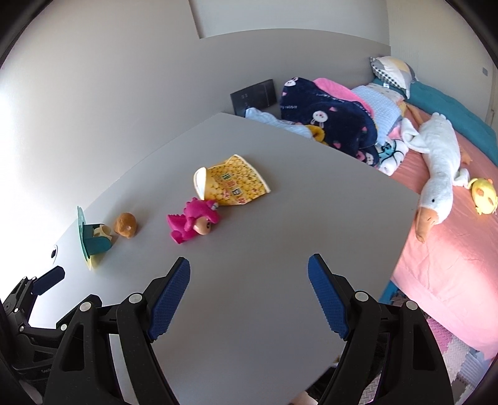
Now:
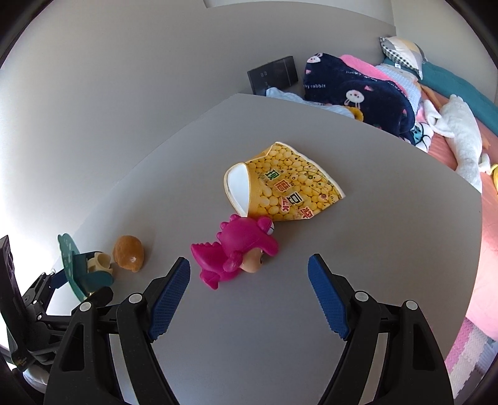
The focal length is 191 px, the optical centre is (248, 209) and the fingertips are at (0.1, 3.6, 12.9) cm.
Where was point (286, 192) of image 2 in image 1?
[232, 187]
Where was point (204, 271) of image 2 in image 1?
[173, 231]
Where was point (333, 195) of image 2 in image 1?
[261, 190]
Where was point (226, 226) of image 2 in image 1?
[189, 204]
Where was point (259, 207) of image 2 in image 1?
[210, 194]
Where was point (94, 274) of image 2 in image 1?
[98, 238]
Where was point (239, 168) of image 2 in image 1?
[202, 170]
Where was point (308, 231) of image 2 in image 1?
[242, 212]
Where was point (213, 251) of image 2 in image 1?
[180, 219]
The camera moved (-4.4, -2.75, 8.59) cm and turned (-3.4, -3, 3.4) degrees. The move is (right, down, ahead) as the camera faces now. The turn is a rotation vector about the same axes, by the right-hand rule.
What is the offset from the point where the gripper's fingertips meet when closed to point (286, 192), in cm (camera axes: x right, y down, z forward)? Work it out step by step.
Match in image 1: (232, 187)
Lens distortion: small
Corrected for the turn = (232, 187) rotated by (3.4, 3, -3.4) degrees = (240, 176)
Parallax in x = 240 - 286 = -46 px
Pixels from centre = 240 - 248 = -8 px
Depth = (focal length × move right - pixels from centre × move ahead) / parallax = (191 × (-4.4) - (-8) × 8.59) / (-46) = (-840.4 - (-68.72)) / (-46) = -771.68 / (-46) = 16.8 cm
Right of the camera = (x - centre x) × depth / focal length = (286 - 248) × 16.8 / 191 = 3.3 cm
Down from the camera = (y - centre y) × depth / focal length = (192 - 209) × 16.8 / 191 = -1.5 cm
Offset = (right, down, depth) - fingertips = (3.3, -1.5, 16.8) - (0.1, 3.6, 12.9) = (3.2, -5.1, 3.9) cm
If I closed now, would that point be between the fingertips? no
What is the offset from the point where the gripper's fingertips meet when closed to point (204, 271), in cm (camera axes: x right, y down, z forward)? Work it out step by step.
Match in image 1: (173, 231)
Lens distortion: small
Corrected for the turn = (173, 231) rotated by (3.4, 3, -3.4) degrees = (186, 223)
Parallax in y = 223 - 271 = -48 px
Pixels from centre = 223 - 209 = 14 px
Depth = (focal length × move down - pixels from centre × move ahead) / parallax = (191 × (-2.75) - 14 × 8.59) / (-48) = (-525.25 - 120.26) / (-48) = -645.51 / (-48) = 13.4 cm
Right of the camera ≈ -3.3 cm
Down from the camera ≈ 4.6 cm
Offset = (right, down, depth) - fingertips = (-3.3, 4.6, 13.4) - (0.1, 3.6, 12.9) = (-3.4, 1.0, 0.5) cm
If I closed now, would that point be between the fingertips? maybe
